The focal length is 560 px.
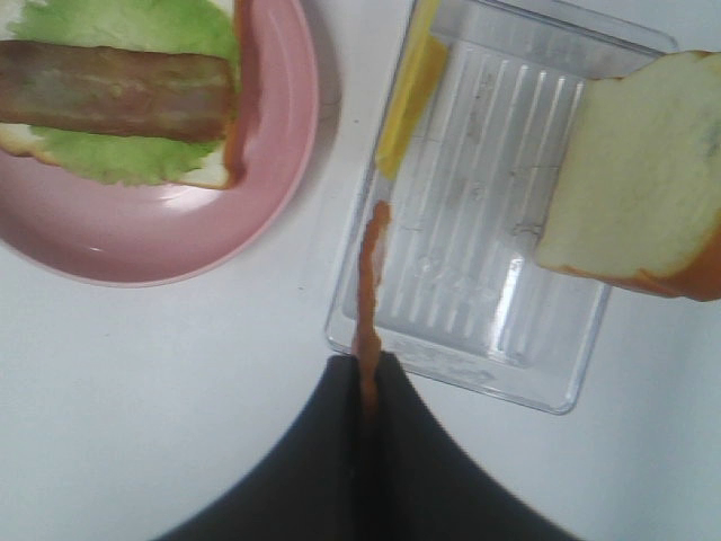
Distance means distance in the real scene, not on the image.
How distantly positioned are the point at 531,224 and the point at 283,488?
287 mm

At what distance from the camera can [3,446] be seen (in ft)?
1.110

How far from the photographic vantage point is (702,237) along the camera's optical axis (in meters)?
0.200

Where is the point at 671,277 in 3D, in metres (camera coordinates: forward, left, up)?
(0.211, -0.116, -0.010)

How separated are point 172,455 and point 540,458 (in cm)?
22.3

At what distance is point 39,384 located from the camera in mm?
335

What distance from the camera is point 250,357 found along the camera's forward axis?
1.102 feet

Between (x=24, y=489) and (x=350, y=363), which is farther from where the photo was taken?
(x=24, y=489)

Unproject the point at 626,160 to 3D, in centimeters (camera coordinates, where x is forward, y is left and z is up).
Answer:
(25.4, -11.9, 4.0)

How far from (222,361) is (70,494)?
0.402 ft

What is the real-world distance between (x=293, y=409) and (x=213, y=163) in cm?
15.2

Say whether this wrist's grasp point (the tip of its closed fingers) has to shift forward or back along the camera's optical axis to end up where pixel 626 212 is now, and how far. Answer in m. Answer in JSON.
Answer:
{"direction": "forward", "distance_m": 0.124}

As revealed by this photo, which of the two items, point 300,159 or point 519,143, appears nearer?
point 300,159

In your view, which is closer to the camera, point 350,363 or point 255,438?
point 350,363

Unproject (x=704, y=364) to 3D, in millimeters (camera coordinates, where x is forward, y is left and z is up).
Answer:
(344, -208, -70)

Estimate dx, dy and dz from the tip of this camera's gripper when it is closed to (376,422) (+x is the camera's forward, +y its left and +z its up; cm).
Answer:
(-2.5, -0.3, 0.2)

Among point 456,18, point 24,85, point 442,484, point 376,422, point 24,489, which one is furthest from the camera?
point 24,489

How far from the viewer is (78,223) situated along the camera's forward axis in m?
0.318

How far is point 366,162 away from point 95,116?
5.66 inches

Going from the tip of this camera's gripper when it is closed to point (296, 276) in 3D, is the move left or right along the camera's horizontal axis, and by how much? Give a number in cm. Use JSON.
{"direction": "left", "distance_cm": 3.8}

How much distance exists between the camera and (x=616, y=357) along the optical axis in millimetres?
342

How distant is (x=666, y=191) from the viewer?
222mm

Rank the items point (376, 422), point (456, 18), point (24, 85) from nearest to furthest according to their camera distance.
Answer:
point (376, 422)
point (24, 85)
point (456, 18)

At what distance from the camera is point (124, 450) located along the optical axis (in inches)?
13.36

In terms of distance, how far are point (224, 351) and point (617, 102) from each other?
251 mm

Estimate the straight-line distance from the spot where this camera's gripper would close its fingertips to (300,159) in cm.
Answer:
19.4

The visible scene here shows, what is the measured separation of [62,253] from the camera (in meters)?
0.308
